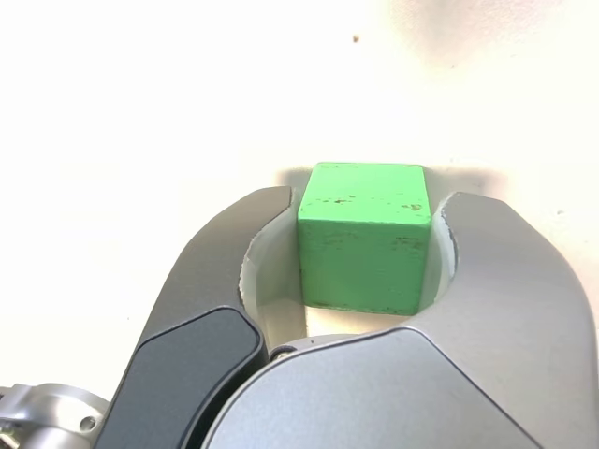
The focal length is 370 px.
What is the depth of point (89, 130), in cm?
14.6
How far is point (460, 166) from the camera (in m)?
0.118
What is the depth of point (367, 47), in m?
0.104
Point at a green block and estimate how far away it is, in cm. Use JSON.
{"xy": [365, 234], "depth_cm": 10.1}
